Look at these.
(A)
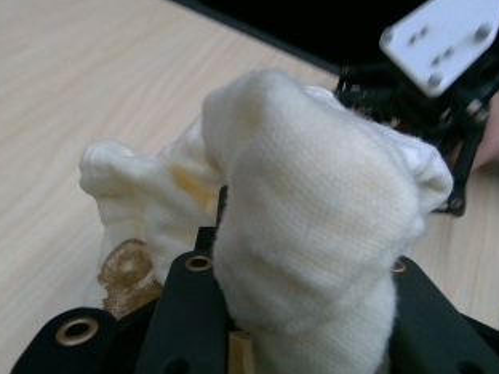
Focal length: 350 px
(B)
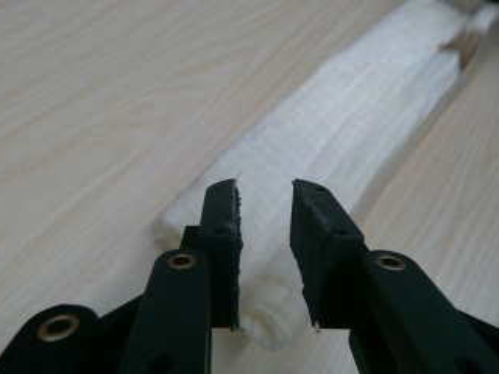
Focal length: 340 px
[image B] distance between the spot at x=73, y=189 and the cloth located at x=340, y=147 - 15.2 centimeters.
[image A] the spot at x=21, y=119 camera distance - 27.1 centimeters.
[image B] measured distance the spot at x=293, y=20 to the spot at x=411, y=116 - 12.2 centimeters.
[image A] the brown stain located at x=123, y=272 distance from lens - 15.5 centimeters.
